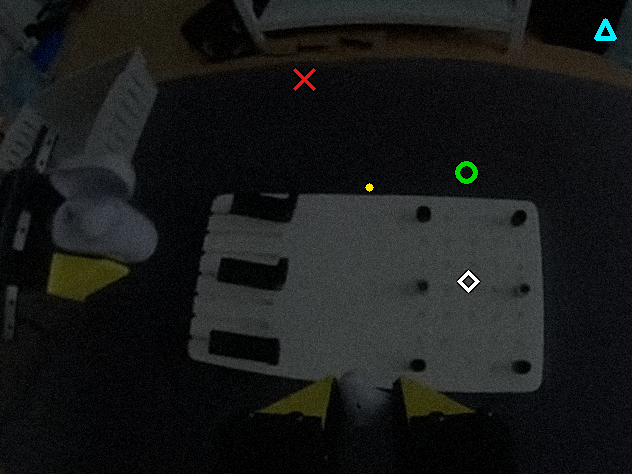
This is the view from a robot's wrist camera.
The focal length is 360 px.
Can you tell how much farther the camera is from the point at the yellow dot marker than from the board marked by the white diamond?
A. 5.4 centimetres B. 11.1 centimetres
A. 5.4 centimetres
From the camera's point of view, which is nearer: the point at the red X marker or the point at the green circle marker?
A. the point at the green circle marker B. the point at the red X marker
A. the point at the green circle marker
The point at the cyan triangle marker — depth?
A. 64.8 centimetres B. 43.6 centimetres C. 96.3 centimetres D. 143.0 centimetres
C. 96.3 centimetres
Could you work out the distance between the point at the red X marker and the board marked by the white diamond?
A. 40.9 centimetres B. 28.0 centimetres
B. 28.0 centimetres
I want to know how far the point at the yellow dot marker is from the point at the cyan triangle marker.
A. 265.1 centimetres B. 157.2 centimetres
B. 157.2 centimetres
